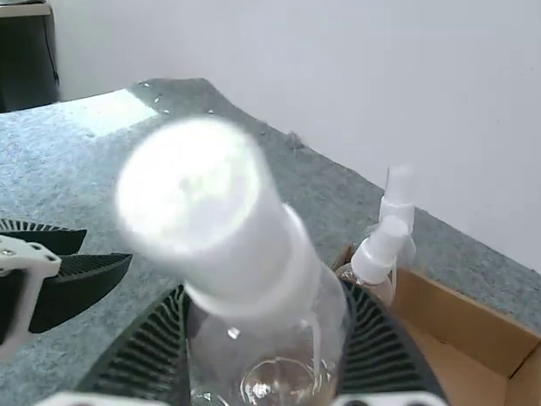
What's the camera depth reading for the spot at [179, 246]? No need to be exact. Reply in plain English.
0.07 meters, roughly.
how about the spot at [139, 260], is it farther than 0.7 meters from the camera
Answer yes or no.
No
The spot at [16, 211] and the spot at [229, 339]: which is further from the camera? Reply in plain English.
It's the spot at [16, 211].
Can you see whether the spot at [171, 82] or the spot at [127, 378] is farther from the camera? Reply in plain English.
The spot at [171, 82] is the more distant one.
Can you tell how far the spot at [395, 128] is from the camera? No need to be exact. Reply in plain English.
Estimated at 0.45 meters.
Can you estimate how far the spot at [171, 82] is from the spot at [127, 378]? No need to be exact. Reply in plain English.
Close to 0.64 meters.
I need the actual distance from the spot at [229, 339] to the spot at [16, 211], not the on-screen one. No need to be exact. Reply in plain English.
Somewhere around 0.36 meters.
